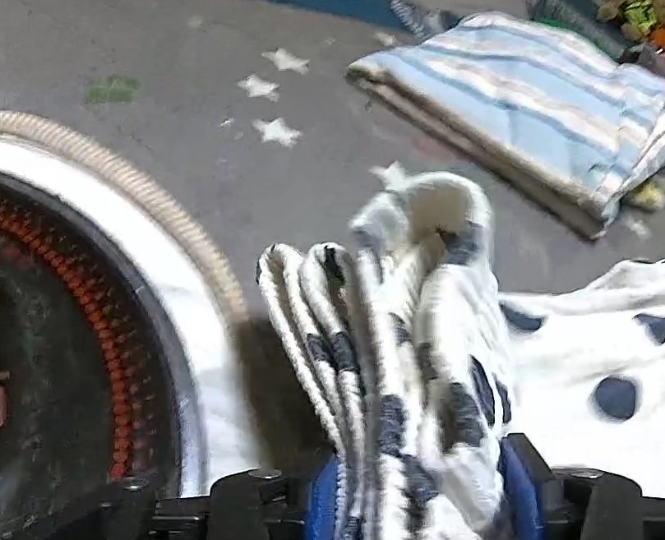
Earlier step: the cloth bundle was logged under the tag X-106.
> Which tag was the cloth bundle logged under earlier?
Tag X-106
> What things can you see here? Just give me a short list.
Spotted white cloth, blue striped cloth, round object with rope-like rim, gripper, grey starry surface
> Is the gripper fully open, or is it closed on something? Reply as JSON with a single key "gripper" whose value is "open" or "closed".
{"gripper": "closed"}
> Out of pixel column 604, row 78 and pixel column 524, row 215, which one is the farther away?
pixel column 604, row 78
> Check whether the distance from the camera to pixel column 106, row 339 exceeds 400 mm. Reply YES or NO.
NO
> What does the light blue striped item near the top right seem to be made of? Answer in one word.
Fabric
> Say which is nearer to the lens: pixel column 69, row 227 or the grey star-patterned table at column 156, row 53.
pixel column 69, row 227
